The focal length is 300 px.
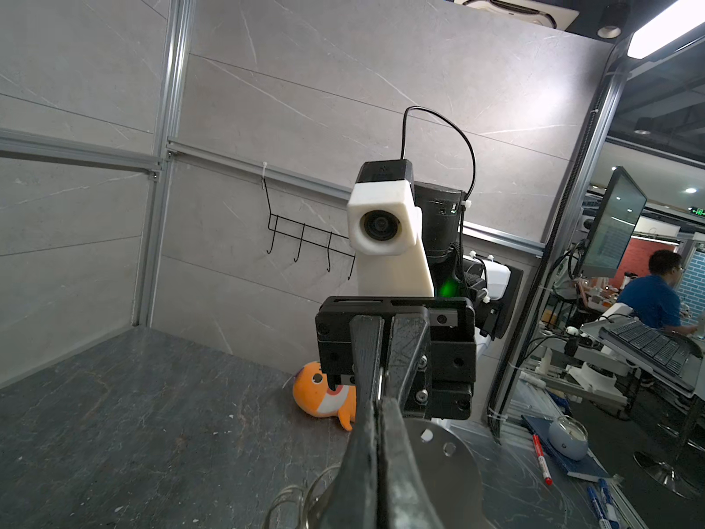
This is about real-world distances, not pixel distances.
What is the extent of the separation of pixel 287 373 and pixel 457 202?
2.340 ft

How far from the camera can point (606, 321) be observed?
598mm

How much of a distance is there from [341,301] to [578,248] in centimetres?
54.0

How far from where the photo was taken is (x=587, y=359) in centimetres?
68.3

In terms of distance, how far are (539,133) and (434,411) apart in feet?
2.377

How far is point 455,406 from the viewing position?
184 millimetres

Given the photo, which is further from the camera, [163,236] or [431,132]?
[163,236]

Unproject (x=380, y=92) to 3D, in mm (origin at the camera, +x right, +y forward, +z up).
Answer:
(73, 711, 397)

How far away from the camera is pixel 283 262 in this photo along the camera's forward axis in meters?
0.840

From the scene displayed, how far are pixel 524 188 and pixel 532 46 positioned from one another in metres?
0.301

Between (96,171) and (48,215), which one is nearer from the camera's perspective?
(48,215)

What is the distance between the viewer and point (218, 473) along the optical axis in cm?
54.0

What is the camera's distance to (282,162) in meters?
0.787

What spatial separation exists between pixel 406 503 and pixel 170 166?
3.167 feet

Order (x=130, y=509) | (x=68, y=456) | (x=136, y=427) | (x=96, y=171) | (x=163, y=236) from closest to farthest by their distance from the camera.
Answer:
(x=130, y=509), (x=68, y=456), (x=136, y=427), (x=96, y=171), (x=163, y=236)

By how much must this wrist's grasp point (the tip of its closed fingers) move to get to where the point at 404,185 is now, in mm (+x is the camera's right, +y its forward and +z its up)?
(19, 50, 84)

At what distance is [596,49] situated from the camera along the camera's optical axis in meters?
0.601

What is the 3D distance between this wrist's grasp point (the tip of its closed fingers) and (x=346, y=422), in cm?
64.5

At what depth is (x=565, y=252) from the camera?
2.178ft

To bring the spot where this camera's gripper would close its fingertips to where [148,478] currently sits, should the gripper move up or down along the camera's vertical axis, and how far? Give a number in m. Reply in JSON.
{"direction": "down", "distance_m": 0.266}

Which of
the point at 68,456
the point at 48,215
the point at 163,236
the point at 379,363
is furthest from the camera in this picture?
the point at 163,236

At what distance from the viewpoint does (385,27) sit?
68.0 cm

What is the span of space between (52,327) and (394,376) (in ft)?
2.834

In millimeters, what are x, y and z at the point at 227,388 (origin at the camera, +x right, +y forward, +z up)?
(-283, 726, -265)

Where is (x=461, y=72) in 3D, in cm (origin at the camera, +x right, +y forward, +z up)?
(26.1, 66.7, 43.0)

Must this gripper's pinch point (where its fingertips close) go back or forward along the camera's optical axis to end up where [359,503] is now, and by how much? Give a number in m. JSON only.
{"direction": "back", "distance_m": 0.032}

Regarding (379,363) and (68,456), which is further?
(68,456)
